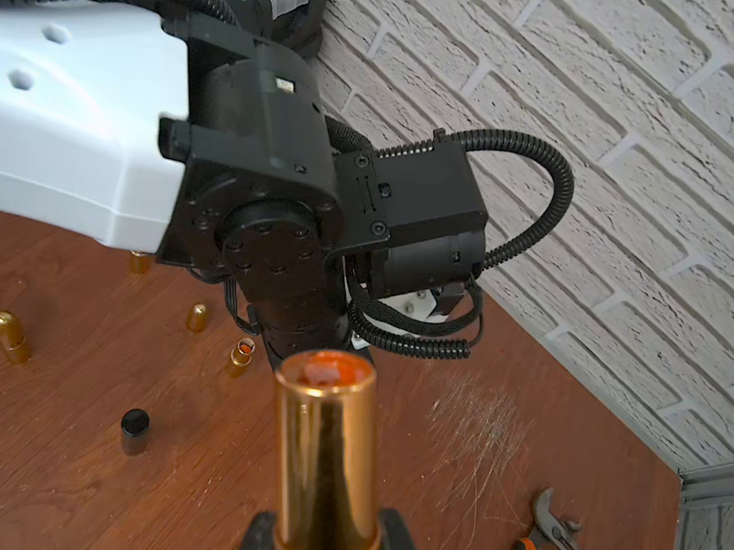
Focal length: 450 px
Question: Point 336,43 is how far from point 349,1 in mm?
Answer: 54mm.

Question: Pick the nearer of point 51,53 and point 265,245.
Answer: Point 51,53.

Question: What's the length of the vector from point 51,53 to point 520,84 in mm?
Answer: 517mm.

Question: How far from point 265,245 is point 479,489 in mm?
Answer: 455mm.

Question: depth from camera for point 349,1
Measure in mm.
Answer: 596mm.

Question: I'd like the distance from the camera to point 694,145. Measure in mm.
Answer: 481mm.

